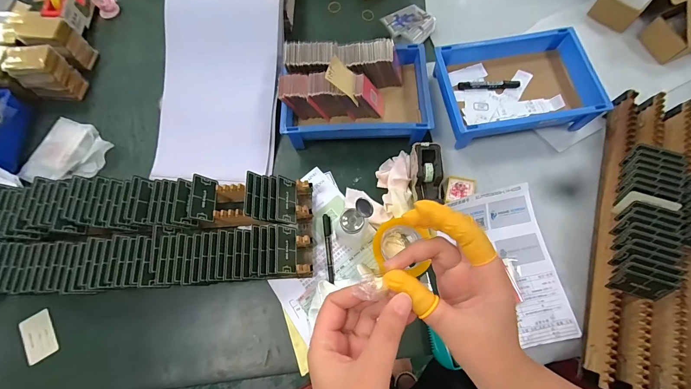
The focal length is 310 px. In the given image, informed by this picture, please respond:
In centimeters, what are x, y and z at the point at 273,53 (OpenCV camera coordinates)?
(-16.0, -31.2, 69.5)

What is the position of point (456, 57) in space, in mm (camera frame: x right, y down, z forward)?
(270, -334, 764)

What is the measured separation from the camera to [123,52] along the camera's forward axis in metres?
0.795

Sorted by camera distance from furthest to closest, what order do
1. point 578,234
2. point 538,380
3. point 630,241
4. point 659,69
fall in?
point 659,69
point 578,234
point 630,241
point 538,380

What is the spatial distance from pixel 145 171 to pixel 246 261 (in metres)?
0.368

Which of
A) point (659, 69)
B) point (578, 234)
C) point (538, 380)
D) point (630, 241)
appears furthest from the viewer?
point (659, 69)

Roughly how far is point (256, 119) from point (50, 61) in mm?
446

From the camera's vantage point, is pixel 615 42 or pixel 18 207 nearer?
pixel 18 207

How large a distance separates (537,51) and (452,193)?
394mm

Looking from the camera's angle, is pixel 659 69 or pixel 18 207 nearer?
pixel 18 207

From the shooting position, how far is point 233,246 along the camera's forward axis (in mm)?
530

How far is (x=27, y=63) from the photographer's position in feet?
2.228

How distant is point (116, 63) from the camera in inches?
30.86

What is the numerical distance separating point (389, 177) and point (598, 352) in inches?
18.39

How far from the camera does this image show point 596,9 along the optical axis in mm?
749

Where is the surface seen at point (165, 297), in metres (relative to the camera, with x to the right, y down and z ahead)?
(-0.349, 0.200, 0.607)

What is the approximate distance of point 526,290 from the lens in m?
0.591

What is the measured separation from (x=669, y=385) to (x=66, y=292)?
999 millimetres

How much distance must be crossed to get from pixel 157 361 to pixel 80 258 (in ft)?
0.750

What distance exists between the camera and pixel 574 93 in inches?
26.67

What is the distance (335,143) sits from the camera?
2.298 feet

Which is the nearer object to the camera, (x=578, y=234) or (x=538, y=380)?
(x=538, y=380)

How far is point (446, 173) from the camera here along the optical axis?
0.682 meters
